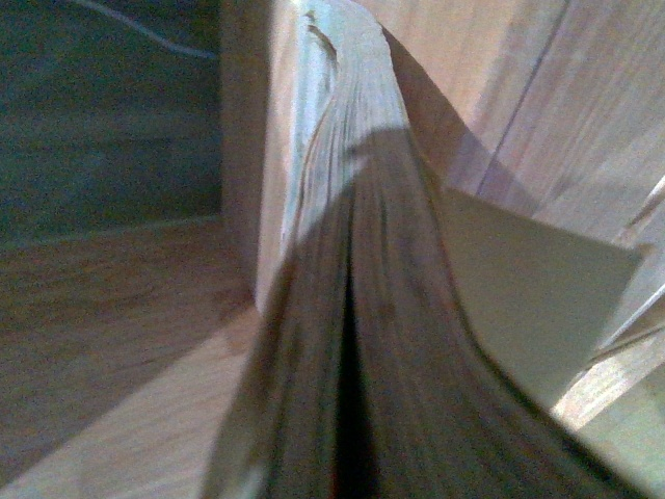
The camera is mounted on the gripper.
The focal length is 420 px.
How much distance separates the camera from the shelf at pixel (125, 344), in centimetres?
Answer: I'd say 35.3 centimetres.
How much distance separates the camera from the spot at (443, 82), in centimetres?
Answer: I'd say 13.1 centimetres.
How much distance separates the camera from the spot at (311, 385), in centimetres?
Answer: I'd say 6.8 centimetres.
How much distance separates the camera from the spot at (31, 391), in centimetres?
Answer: I'd say 30.6 centimetres.
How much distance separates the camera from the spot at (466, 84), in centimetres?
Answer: I'd say 12.2 centimetres.
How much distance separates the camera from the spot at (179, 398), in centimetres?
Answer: I'd say 32.5 centimetres.
